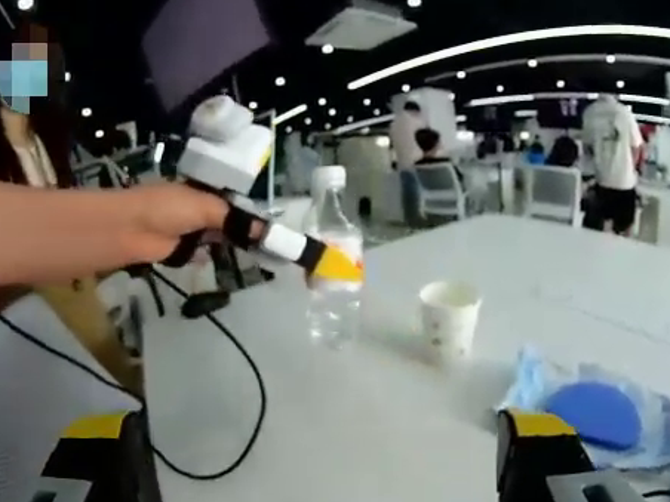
> How far from the white paper cup near (449, 319) is the white table near (426, 492) in centimetres?
17.2 centimetres
> Find the real distance, not the image one, between the spot at (223, 362) and the spot at (537, 64). Give it in centimetres.
588.2 centimetres
> Compute the depth of the white table near (426, 492) in camera coordinates. Give it in centimetres.
17.9 centimetres
